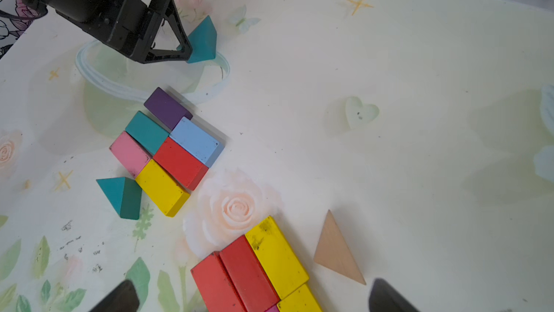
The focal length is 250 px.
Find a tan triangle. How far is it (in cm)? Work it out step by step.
Pixel: (334, 255)
Opposite edges: (315, 262), (348, 246)
Apparent size = √((348 − 315)² + (262 − 246)²) = 37 px
Physical size ≈ 2.8 cm
Distance from the camera = focal length × physical size / apparent size = 250 × 2.8 / 37 = 18.9 cm
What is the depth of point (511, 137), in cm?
21.6
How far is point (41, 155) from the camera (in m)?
0.352
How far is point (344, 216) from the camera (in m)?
0.229
